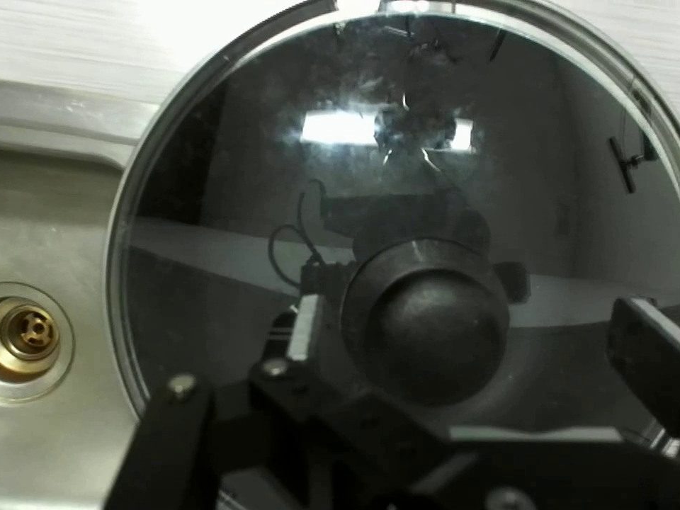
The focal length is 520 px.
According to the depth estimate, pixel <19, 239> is 491 mm from the camera.
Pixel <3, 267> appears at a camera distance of 500 mm.
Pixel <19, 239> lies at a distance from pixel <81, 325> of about 96 mm.
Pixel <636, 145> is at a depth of 198 mm.
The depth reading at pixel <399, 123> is 199 mm.
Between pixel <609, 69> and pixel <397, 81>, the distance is 82 mm.
